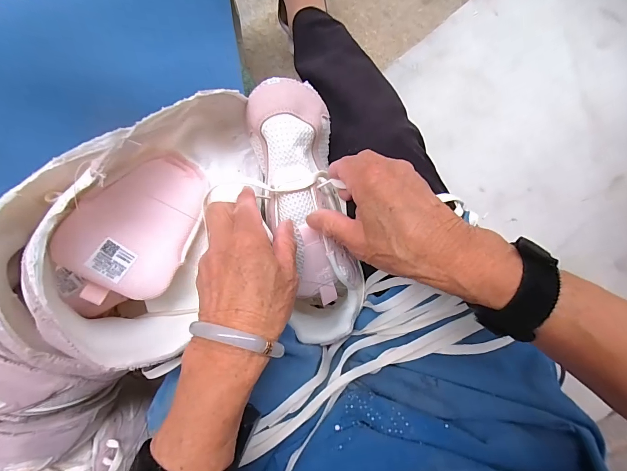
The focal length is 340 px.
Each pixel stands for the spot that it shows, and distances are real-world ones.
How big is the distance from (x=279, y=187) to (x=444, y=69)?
513mm

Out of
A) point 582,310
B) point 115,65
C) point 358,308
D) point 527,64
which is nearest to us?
point 582,310

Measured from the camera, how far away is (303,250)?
301mm

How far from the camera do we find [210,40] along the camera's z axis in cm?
50.8

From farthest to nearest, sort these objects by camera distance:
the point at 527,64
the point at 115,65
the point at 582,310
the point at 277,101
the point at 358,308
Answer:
the point at 527,64
the point at 115,65
the point at 358,308
the point at 277,101
the point at 582,310

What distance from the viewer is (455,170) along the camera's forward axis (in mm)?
638

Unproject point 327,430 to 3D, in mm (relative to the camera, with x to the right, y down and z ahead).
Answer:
(12, 172, 297)

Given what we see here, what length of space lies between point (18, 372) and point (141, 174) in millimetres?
168

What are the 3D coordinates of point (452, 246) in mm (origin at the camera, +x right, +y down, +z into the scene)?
(85, 7, 206)

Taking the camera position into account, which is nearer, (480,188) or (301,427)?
(301,427)

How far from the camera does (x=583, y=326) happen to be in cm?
18.1

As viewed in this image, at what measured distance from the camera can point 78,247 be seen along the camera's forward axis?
0.789 feet

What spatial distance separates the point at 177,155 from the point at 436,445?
1.029 ft

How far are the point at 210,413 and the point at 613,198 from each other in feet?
2.587

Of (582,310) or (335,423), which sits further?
(335,423)

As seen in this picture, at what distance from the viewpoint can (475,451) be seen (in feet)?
0.832

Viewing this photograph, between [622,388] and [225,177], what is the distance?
31.0 centimetres

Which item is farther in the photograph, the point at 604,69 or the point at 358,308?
the point at 604,69

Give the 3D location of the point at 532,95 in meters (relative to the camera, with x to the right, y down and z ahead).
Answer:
(0.402, -0.255, 0.617)

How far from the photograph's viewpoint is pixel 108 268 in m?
0.251

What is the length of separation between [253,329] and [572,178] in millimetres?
695

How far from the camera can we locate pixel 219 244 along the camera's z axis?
241 mm

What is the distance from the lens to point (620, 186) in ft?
2.089
